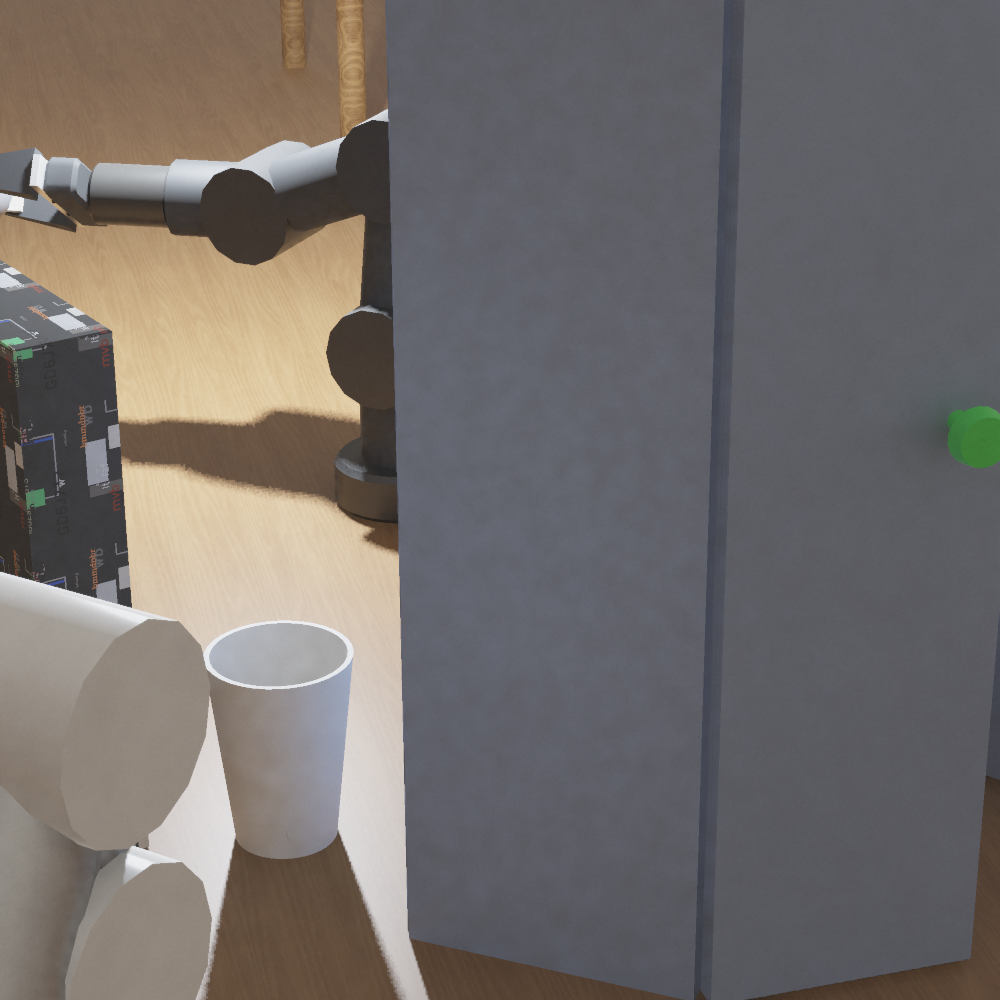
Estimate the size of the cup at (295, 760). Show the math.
Actual size: about 12.6 cm
Edge pixels: (273, 621), (311, 853)
Size in the image = sqrt((311 - 273)^2 + (853 - 621)^2) = 235 px
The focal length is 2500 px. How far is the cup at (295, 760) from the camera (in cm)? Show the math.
Depth = focal length * actual size / size in the image = 2500 * 12.6 / 235 = 134.0 cm
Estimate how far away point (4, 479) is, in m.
1.26
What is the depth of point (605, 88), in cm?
105.5
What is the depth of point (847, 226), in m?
1.07
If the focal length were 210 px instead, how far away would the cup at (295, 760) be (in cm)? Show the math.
Depth = focal length * actual size / size in the image = 210 * 12.6 / 235 = 11.3 cm
